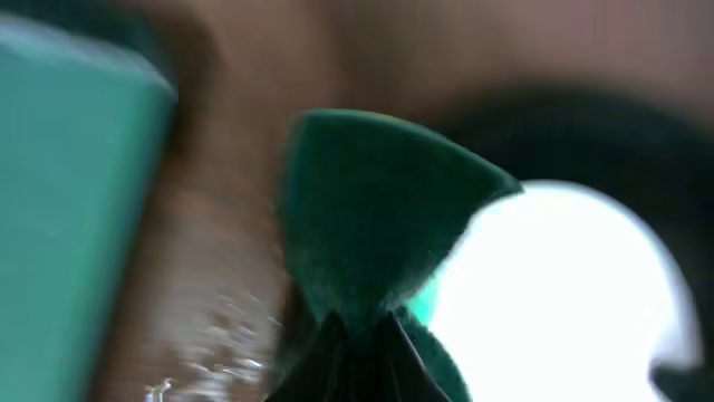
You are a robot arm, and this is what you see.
Which has the lower depth value, the point at (579, 232) or the point at (187, 127)? The point at (187, 127)
How far does the point at (578, 364) lie from the point of view of this shot? 0.196 metres
What is the depth value of the point at (459, 130)? 0.192 metres
Between the point at (615, 340) and the point at (578, 364), what's the distance? 0.028 metres
